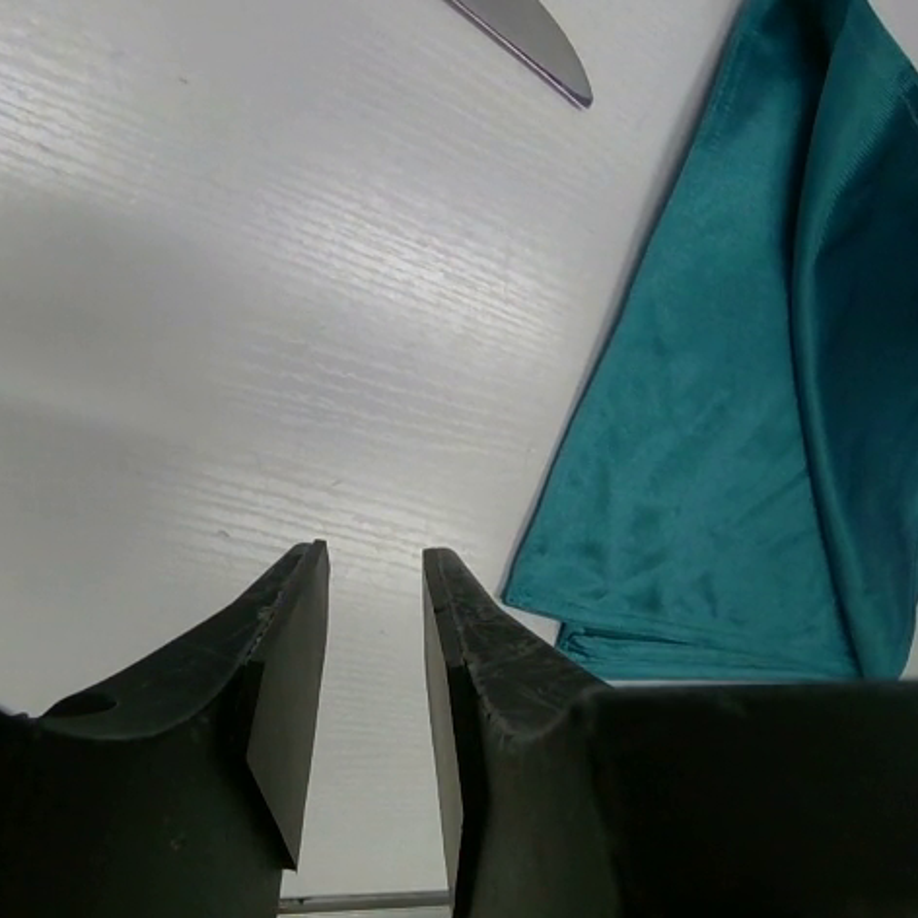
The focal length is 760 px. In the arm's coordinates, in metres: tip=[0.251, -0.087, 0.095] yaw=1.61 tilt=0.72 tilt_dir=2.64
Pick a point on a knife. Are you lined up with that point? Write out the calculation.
Knife: at (524, 28)
Where the gripper would land if lowered vertically: (259, 453)
Offset right in the image ≈ 0.086 m
Offset up in the image ≈ 0.121 m
Image right, in the arm's axes = (cos(yaw), sin(yaw)) = (cos(1.61), sin(1.61)) = (-0.039, 0.999)
Image up, in the arm's axes = (-sin(yaw), cos(yaw)) = (-0.999, -0.039)
Move = offset right × image right + offset up × image up = 0.086 × (-0.039, 0.999) + 0.121 × (-0.999, -0.039) = (-0.124, 0.081) m
Goal = tip + move = (0.251, -0.087) + (-0.124, 0.081) = (0.127, -0.006) m
Distance to move = √((-0.124)² + 0.081²) = 0.148 m
Lined up (within 0.02 m)? 0.148 ≥ 0.02, so no
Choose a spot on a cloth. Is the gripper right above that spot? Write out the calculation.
Cloth: at (800, 388)
Where the gripper would land if lowered vertically: (259, 453)
Offset right in the image ≈ 0.229 m
Offset up in the image ≈ 0.002 m
Image right, in the arm's axes = (cos(yaw), sin(yaw)) = (cos(1.61), sin(1.61)) = (-0.039, 0.999)
Image up, in the arm's axes = (-sin(yaw), cos(yaw)) = (-0.999, -0.039)
Move = offset right × image right + offset up × image up = 0.229 × (-0.039, 0.999) + 0.002 × (-0.999, -0.039) = (-0.011, 0.229) m
Goal = tip + move = (0.251, -0.087) + (-0.011, 0.229) = (0.240, 0.142) m
Distance to move = √((-0.011)² + 0.229²) = 0.229 m
Lined up (within 0.02 m)? 0.229 ≥ 0.02, so no
